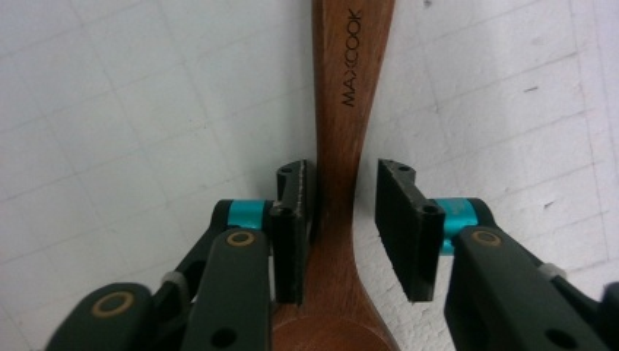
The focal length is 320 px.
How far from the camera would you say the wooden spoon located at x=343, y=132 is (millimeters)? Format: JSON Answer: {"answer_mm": 87}
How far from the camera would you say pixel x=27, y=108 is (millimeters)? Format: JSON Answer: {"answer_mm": 98}
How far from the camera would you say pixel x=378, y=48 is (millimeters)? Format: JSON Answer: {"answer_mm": 82}
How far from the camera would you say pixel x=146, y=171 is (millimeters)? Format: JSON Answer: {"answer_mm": 104}
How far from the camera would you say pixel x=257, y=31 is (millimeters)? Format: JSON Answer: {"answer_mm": 95}
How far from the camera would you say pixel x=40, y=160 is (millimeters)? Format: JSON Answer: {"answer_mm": 101}
